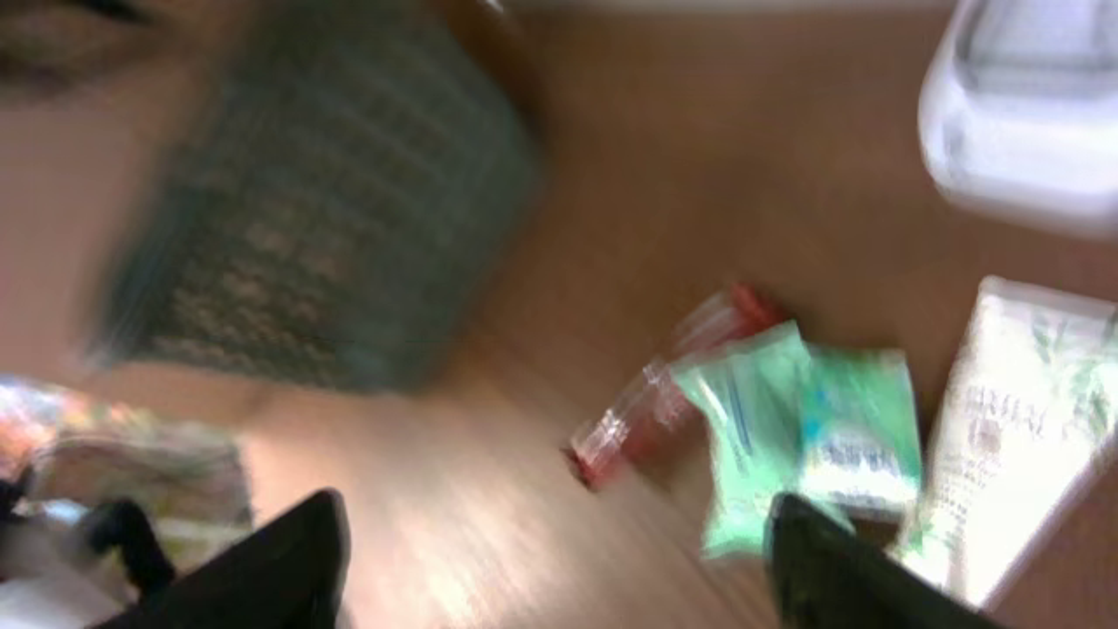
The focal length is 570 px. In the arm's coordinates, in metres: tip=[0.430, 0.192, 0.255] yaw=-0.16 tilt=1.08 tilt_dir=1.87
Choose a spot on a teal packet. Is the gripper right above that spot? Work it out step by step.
Teal packet: pixel (860, 474)
Where the gripper would land: (899, 582)
Gap right in the picture ≈ 0.004 m
Gap up in the picture ≈ 0.043 m
Picture right, in the arm's axes = (cos(yaw), sin(yaw)) = (cos(-0.16), sin(-0.16)) = (0.987, -0.159)
Picture up, in the arm's axes = (-sin(yaw), cos(yaw)) = (0.159, 0.987)
Move = gap right × picture right + gap up × picture up = 0.004 × (0.987, -0.159) + 0.043 × (0.159, 0.987) = (0.011, 0.042) m
Target = tip + move = (0.430, 0.192) + (0.011, 0.042) = (0.441, 0.234) m
Distance to move = √(0.011² + 0.042²) = 0.043 m
Lined up (within 0.02 m)? 0.043 ≥ 0.02, so no
